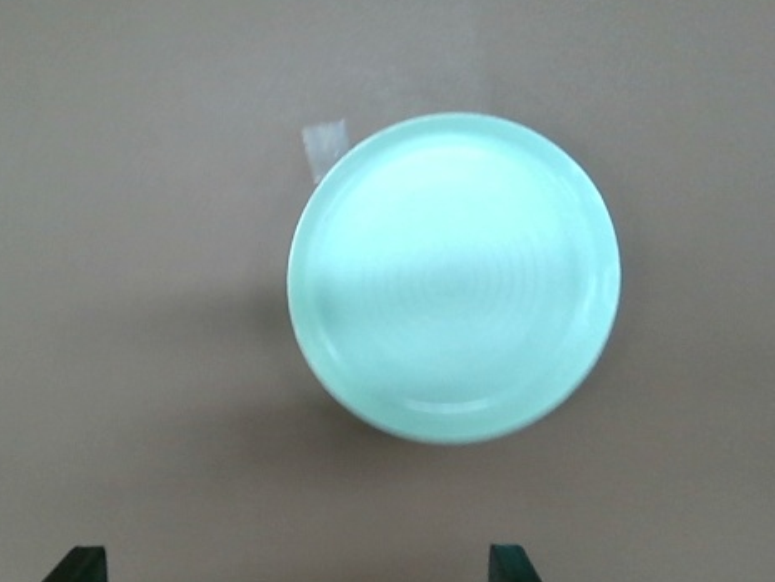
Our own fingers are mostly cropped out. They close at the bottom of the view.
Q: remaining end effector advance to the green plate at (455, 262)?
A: Looking down the gripper's axis, the fingertips are behind the green plate at (455, 262) by 209 millimetres.
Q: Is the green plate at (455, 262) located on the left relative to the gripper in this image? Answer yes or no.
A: no
